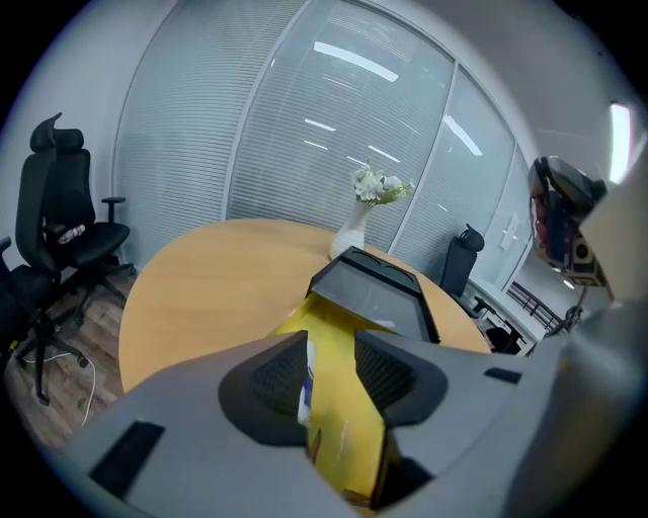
the box near (380, 292) depth from viewpoint (millimetres)	273
Euclidean the surface at (457, 221)–the surface at (337, 208) (millimetres)	1042
